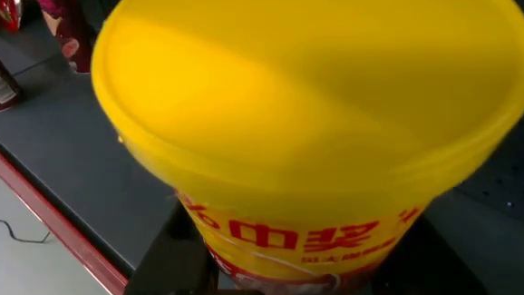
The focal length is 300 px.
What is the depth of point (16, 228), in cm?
127.7
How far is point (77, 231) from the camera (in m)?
0.321
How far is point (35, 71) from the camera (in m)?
0.512
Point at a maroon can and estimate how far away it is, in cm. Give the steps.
Pixel: (72, 30)
Edges: (57, 38), (87, 23)
Span in the image = √((87 − 57)² + (38 − 23)²) = 34 px
Physical span ≈ 4.9 cm
Depth = focal length × physical span / span in the image = 300 × 4.9 / 34 = 43.2 cm
